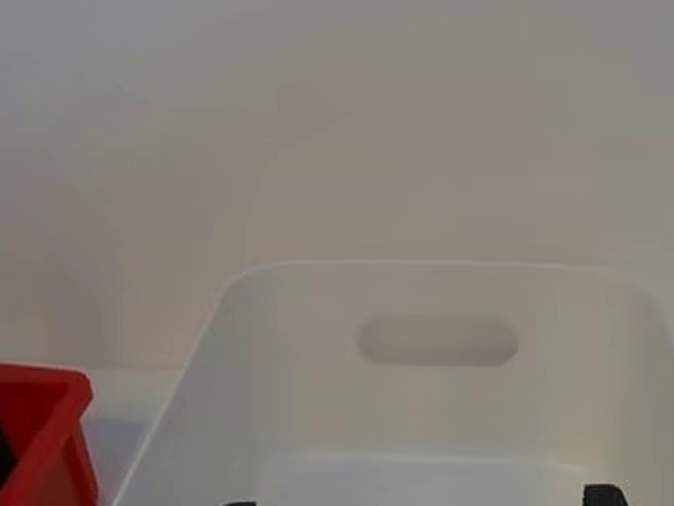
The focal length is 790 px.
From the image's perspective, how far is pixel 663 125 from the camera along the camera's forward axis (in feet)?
1.217

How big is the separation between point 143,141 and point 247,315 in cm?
11.9

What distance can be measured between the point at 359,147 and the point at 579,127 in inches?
4.35

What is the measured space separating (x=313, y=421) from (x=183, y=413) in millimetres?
117

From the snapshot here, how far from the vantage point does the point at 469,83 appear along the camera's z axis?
37.9 centimetres

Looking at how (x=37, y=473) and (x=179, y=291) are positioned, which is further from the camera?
(x=179, y=291)

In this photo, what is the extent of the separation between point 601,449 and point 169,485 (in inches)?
8.26

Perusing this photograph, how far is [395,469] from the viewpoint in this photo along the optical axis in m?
0.402

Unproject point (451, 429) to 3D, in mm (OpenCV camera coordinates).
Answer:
(59, 91, 400)

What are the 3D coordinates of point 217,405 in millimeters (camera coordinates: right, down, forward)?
(-51, 65, 341)

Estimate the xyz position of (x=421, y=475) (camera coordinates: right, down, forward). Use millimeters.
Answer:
(43, 113, 396)

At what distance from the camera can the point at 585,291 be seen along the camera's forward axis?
353 millimetres

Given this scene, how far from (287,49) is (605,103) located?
0.510 ft

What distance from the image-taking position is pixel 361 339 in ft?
1.272

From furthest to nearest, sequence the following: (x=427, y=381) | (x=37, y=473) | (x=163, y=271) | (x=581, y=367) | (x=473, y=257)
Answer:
(x=163, y=271) → (x=473, y=257) → (x=427, y=381) → (x=581, y=367) → (x=37, y=473)

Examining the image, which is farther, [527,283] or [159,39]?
[159,39]

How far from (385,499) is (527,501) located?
0.070 meters

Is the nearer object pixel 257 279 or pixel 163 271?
pixel 257 279

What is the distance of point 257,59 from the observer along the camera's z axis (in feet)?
1.283

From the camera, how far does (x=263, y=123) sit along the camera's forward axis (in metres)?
0.408

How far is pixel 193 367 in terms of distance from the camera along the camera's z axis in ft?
1.038

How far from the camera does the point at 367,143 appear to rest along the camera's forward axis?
403mm

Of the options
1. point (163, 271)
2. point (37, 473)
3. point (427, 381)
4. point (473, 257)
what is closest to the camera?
point (37, 473)
